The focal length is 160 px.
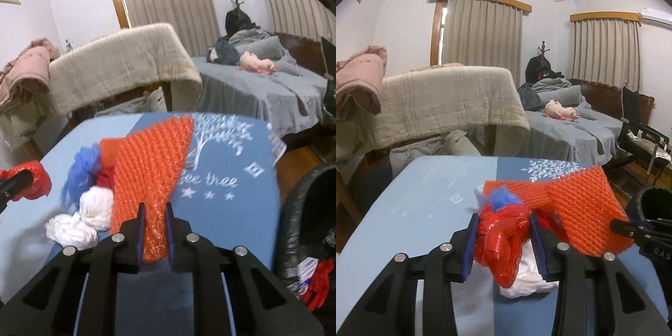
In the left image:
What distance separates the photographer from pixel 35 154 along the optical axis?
72.4cm

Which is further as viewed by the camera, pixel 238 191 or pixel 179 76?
pixel 179 76

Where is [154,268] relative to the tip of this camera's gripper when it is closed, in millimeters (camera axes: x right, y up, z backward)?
(-4, -72, -20)

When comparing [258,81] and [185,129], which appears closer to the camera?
[185,129]

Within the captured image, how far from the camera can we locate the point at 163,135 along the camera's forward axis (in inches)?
6.28

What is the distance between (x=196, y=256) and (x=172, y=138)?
114mm

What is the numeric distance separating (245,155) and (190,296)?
0.226m

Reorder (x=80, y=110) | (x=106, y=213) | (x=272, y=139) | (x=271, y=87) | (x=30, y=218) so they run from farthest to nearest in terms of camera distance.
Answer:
1. (x=80, y=110)
2. (x=271, y=87)
3. (x=272, y=139)
4. (x=30, y=218)
5. (x=106, y=213)

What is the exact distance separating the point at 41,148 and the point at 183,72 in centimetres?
137.0

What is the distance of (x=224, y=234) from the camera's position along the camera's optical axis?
0.541 ft

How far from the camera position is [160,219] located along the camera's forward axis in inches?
4.31

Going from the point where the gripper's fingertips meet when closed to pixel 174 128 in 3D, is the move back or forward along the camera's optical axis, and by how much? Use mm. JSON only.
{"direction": "forward", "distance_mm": 30}

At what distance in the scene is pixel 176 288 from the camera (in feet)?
0.422

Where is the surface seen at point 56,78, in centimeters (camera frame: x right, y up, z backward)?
(-47.4, 39.5, -48.3)

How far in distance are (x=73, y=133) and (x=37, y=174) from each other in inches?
15.27

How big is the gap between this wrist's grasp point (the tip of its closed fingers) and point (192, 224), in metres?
0.073

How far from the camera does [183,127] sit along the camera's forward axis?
0.157 meters

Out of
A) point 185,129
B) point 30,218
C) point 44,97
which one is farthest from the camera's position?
point 44,97

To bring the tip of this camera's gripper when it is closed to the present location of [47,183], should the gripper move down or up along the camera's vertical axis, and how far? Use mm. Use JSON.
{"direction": "up", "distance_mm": 20}

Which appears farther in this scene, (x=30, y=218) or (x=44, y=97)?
(x=44, y=97)

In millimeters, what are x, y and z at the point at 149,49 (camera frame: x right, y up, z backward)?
(-66, 486, -514)

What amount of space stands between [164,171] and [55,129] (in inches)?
71.69

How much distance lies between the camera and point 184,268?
0.064 m

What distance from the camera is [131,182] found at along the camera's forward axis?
138mm

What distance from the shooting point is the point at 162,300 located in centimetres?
12.0

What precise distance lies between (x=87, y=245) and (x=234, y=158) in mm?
247

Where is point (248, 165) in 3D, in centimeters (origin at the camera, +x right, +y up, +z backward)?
(13.0, 0.4, -23.2)
